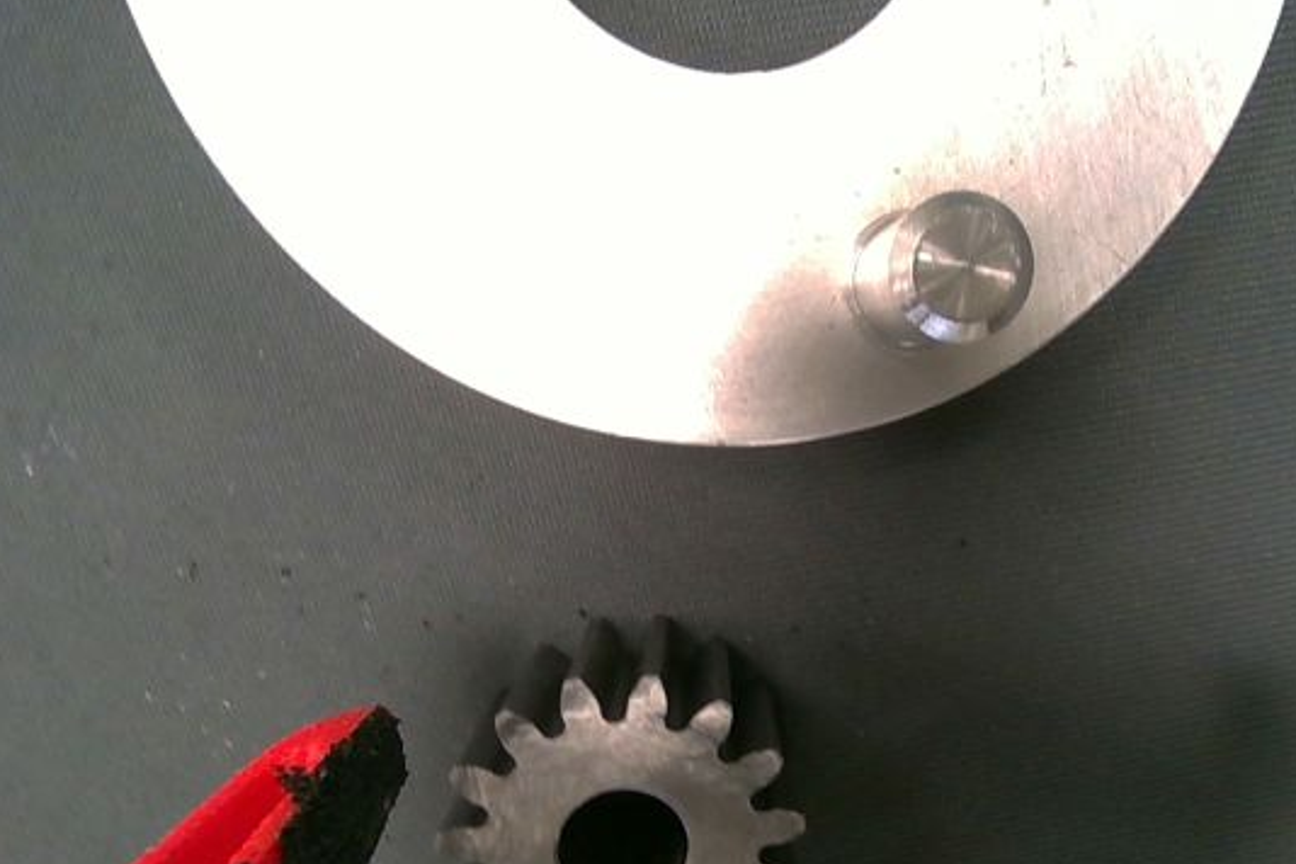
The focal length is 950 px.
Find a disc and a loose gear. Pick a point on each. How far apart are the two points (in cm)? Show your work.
Disc: pixel (479, 234), depth ≈ 11.0 cm
Loose gear: pixel (624, 848), depth ≈ 11.6 cm
Difference across the image ≈ 7.5 cm
Depth difference = 11.6 - 11.0 = 0.6 cm
Straight-line distance = √(difference across the image² + depth difference²) = √(7.5² + 0.6²) = 7.5 cm
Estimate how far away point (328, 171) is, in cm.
10.7
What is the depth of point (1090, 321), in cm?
12.3
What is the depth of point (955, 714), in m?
0.13
